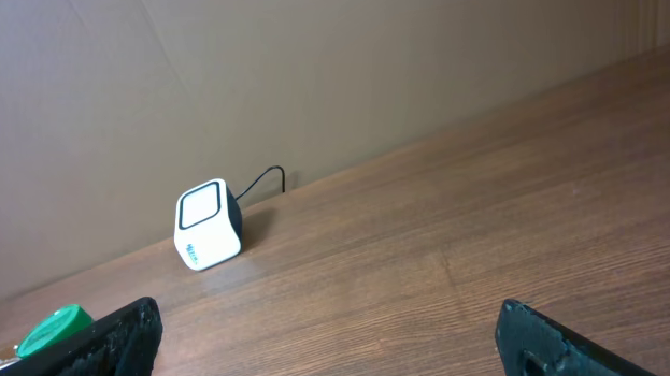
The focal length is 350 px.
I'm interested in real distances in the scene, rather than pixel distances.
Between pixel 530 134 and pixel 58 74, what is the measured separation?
74.0 centimetres

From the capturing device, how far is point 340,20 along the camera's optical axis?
1.778ft

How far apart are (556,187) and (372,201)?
0.224 m

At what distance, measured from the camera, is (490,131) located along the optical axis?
541 mm

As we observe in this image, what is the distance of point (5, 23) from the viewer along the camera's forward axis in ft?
1.723

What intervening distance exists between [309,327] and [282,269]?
116 mm

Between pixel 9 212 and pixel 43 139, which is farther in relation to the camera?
pixel 9 212

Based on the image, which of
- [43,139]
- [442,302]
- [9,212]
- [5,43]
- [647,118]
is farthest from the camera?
[9,212]

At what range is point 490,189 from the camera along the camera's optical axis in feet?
1.367

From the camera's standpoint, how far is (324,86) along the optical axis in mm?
585

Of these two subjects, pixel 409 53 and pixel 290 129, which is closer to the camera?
pixel 409 53

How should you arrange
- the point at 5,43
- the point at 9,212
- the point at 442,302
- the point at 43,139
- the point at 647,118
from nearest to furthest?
the point at 442,302 → the point at 647,118 → the point at 5,43 → the point at 43,139 → the point at 9,212

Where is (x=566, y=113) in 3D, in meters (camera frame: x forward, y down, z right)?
(0.499, -0.107, 0.330)

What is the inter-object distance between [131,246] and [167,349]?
0.389 meters

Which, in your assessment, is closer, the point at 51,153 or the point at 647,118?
the point at 647,118

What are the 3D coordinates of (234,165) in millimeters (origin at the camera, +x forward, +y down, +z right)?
(642, -41, -185)

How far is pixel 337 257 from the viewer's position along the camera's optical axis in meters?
0.422

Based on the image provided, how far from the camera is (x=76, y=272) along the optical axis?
0.729m

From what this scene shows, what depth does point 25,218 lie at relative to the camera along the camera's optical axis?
669mm

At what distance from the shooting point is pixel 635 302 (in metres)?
0.245

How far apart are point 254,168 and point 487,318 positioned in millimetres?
477

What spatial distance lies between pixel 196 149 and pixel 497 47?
542mm

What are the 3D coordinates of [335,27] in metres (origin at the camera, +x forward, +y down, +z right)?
(0.546, -0.253, 0.000)
